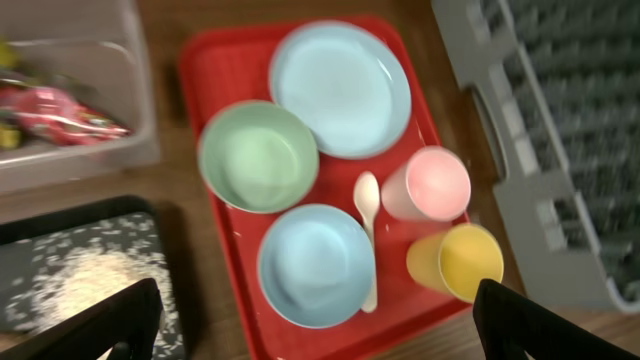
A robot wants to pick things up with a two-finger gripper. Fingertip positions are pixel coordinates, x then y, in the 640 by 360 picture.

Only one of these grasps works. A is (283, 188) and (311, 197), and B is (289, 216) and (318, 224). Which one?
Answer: A

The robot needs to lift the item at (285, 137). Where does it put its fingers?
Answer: [[195, 145], [230, 153]]

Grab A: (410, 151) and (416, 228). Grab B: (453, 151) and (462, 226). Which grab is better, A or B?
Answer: A

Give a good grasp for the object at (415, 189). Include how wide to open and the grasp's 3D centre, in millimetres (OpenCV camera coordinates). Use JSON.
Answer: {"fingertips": [[413, 150], [413, 228]], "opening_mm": 88, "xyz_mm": [102, 8, 358]}

